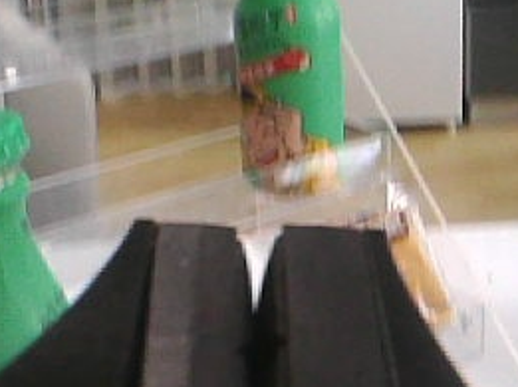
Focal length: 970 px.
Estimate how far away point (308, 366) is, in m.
0.09
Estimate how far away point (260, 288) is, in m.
0.11
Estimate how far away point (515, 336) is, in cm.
79.4
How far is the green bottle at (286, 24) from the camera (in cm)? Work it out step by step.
Real size ≈ 6.1 cm
Edge pixels: (236, 27), (340, 21)
Apparent size = √((340 - 236)² + (27 - 21)²) = 104 px
Depth = focal length × real size / apparent size = 970 × 6.1 / 104 = 56.9 cm
